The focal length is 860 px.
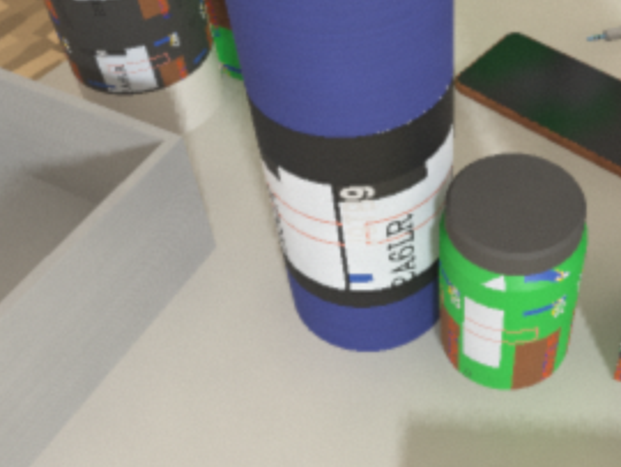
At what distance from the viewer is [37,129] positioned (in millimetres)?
506

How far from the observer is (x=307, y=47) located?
300mm

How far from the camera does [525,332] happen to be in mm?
379

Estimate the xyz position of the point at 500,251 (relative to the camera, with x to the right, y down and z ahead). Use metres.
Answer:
(0.077, 0.008, 0.345)

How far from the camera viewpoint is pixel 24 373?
1.339ft

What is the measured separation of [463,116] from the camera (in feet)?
1.812

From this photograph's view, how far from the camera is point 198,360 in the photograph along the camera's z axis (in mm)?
461

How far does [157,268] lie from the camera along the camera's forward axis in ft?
1.525

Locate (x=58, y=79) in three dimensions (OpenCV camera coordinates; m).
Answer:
(-0.170, -0.107, 0.620)

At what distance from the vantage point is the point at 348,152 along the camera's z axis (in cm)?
33.8

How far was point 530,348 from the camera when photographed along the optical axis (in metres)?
0.391
